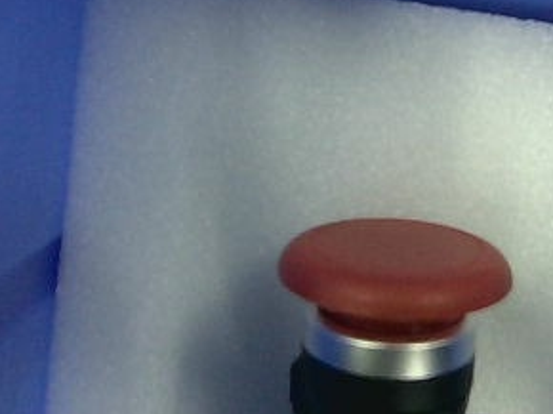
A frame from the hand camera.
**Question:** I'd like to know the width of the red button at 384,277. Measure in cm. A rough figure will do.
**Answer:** 4 centimetres

